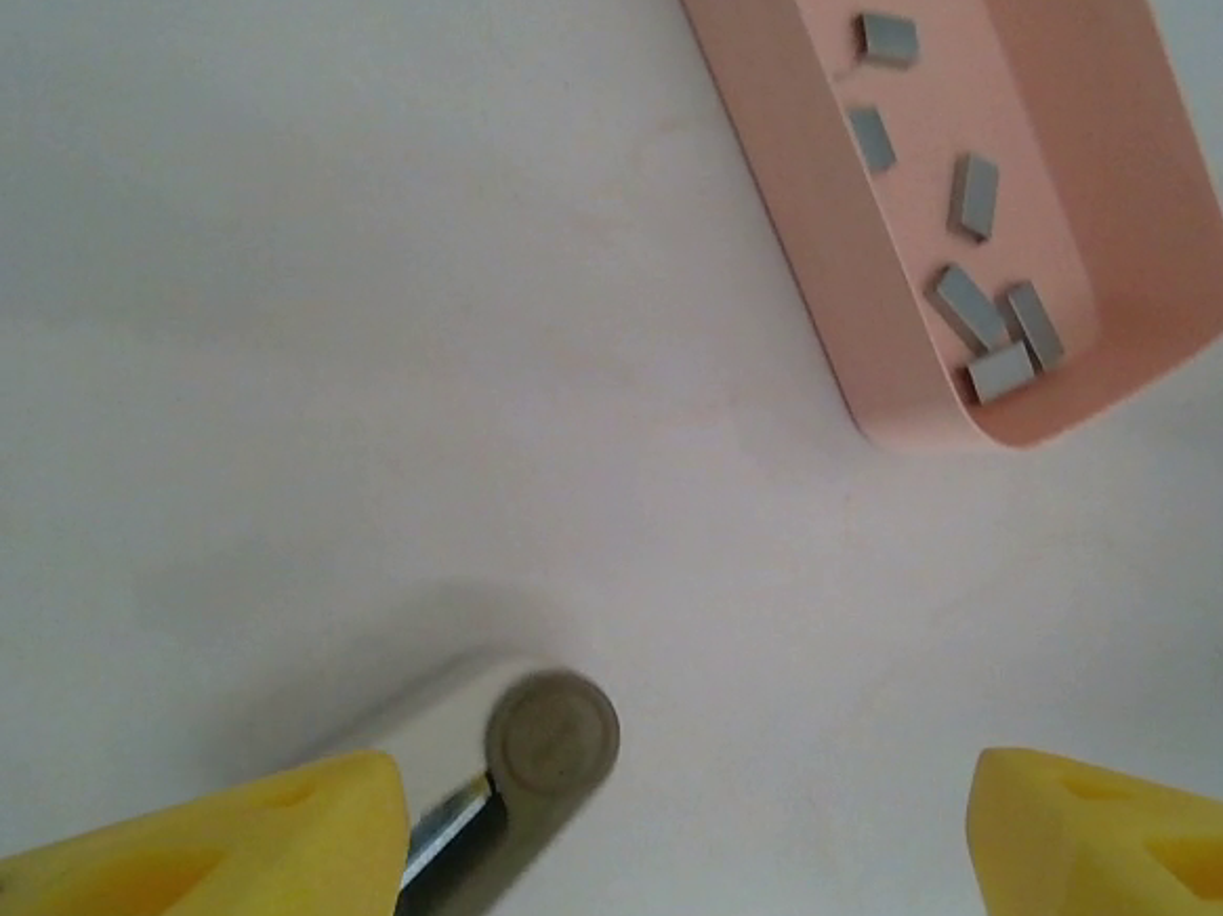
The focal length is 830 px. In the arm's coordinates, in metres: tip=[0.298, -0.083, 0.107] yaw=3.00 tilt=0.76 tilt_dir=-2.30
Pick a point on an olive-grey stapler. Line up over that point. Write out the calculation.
Olive-grey stapler: at (515, 769)
Spot straight below the gripper: (520, 727)
Offset right in the image ≈ -0.001 m
Offset up in the image ≈ -0.007 m
Image right, in the arm's axes = (cos(yaw), sin(yaw)) = (cos(3.00), sin(3.00)) = (-0.990, 0.141)
Image up, in the arm's axes = (-sin(yaw), cos(yaw)) = (-0.141, -0.990)
Move = offset right × image right + offset up × image up = -0.001 × (-0.990, 0.141) + (-0.007) × (-0.141, -0.990) = (0.002, 0.007) m
New position = tip + move = (0.298, -0.083) + (0.002, 0.007) = (0.300, -0.076) m
Distance to move = √(0.002² + 0.007²) = 0.007 m
Already lined up (within 0.02 m)? 0.007 < 0.02, so yes
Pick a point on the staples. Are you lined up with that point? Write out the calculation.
Staples: at (967, 301)
Spot straight below the gripper: (520, 727)
Offset right in the image ≈ 0.137 m
Offset up in the image ≈ 0.111 m
Image right, in the arm's axes = (cos(yaw), sin(yaw)) = (cos(3.00), sin(3.00)) = (-0.990, 0.141)
Image up, in the arm's axes = (-sin(yaw), cos(yaw)) = (-0.141, -0.990)
Move = offset right × image right + offset up × image up = 0.137 × (-0.990, 0.141) + 0.111 × (-0.141, -0.990) = (-0.151, -0.091) m
New position = tip + move = (0.298, -0.083) + (-0.151, -0.091) = (0.147, -0.174) m
Distance to move = √((-0.151)² + (-0.091)²) = 0.176 m
Lined up (within 0.02 m)? 0.176 ≥ 0.02, so no
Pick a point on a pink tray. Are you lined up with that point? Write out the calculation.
Pink tray: at (824, 276)
Spot straight below the gripper: (520, 727)
Offset right in the image ≈ 0.079 m
Offset up in the image ≈ 0.105 m
Image right, in the arm's axes = (cos(yaw), sin(yaw)) = (cos(3.00), sin(3.00)) = (-0.990, 0.141)
Image up, in the arm's axes = (-sin(yaw), cos(yaw)) = (-0.141, -0.990)
Move = offset right × image right + offset up × image up = 0.079 × (-0.990, 0.141) + 0.105 × (-0.141, -0.990) = (-0.093, -0.093) m
New position = tip + move = (0.298, -0.083) + (-0.093, -0.093) = (0.205, -0.176) m
Distance to move = √((-0.093)² + (-0.093)²) = 0.132 m
Lined up (within 0.02 m)? 0.132 ≥ 0.02, so no
